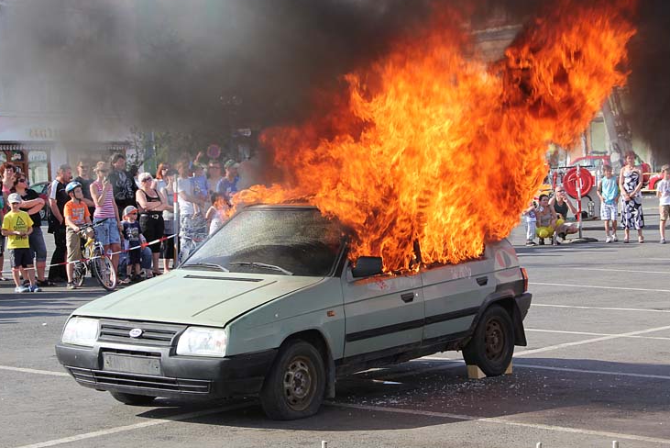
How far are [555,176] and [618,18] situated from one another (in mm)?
24082

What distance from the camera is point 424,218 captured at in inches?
360

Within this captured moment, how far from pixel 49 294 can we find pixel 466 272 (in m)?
8.95

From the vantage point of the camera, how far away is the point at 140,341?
770 cm

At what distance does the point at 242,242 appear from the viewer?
894 cm

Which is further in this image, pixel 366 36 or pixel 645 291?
pixel 645 291

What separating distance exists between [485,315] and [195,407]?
8.86 feet

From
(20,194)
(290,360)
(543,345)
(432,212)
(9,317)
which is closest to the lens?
(290,360)

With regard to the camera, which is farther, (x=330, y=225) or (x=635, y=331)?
(x=635, y=331)

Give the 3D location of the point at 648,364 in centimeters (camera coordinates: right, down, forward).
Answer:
(289, 130, 1013)

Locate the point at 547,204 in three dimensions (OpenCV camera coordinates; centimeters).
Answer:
(497, -46, 2560)

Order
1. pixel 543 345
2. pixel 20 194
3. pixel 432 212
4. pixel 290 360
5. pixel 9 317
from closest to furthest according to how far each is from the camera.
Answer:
pixel 290 360, pixel 432 212, pixel 543 345, pixel 9 317, pixel 20 194

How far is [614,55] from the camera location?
909cm

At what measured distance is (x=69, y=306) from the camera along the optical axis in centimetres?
1486

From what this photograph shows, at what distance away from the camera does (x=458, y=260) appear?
9340 millimetres

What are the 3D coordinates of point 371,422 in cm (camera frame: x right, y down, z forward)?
(26, 142, 783)

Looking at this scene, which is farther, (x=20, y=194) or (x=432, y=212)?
(x=20, y=194)

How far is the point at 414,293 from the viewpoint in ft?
29.0

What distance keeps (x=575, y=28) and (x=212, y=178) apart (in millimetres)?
7090

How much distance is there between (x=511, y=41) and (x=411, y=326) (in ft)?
8.33

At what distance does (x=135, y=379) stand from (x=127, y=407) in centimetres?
85

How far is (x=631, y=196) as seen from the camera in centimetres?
2482

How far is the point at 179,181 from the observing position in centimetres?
1762
